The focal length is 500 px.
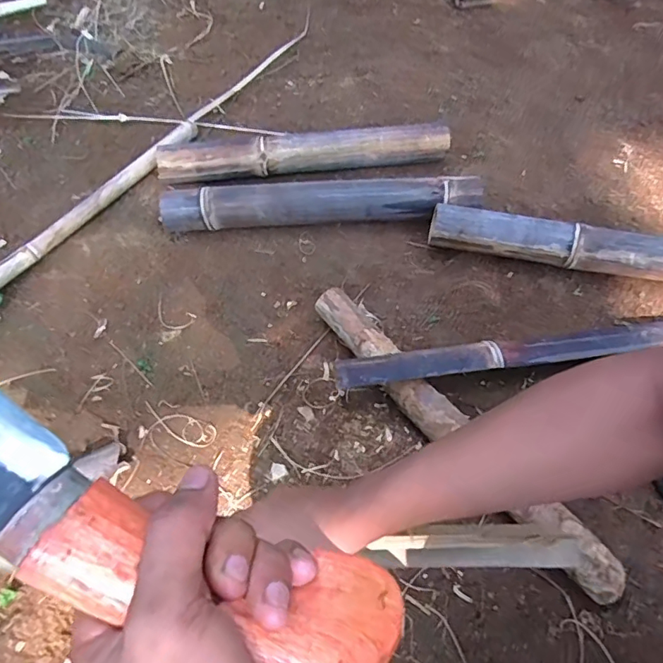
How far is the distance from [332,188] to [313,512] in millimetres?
751

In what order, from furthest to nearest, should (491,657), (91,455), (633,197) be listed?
(633,197), (91,455), (491,657)

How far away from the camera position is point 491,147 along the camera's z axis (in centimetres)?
120.6

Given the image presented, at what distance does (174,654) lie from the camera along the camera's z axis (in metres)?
0.15

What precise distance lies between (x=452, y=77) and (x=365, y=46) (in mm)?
291

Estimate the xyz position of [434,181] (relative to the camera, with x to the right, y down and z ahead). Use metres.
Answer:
(0.209, -0.303, 1.018)

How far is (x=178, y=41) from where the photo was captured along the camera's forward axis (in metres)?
1.46

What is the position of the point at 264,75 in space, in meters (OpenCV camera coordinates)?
(-0.183, -0.695, 1.370)

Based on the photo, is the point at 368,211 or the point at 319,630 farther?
the point at 368,211

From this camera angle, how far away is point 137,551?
7.19 inches

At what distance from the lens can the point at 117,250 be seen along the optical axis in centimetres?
102.3

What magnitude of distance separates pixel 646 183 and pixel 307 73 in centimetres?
89.3

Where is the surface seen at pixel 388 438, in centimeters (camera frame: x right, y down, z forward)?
(9.0, 16.9, 79.5)

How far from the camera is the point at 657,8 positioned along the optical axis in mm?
1537

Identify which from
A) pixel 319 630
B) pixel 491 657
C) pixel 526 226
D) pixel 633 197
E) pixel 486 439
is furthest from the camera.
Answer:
pixel 633 197

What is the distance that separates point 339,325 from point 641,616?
586 mm

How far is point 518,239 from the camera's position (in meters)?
0.95

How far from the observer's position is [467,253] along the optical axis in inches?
39.86

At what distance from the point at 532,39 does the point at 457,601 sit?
4.823 ft

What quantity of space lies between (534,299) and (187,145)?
798 millimetres

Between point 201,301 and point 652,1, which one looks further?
point 652,1

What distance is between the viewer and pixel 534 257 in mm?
981
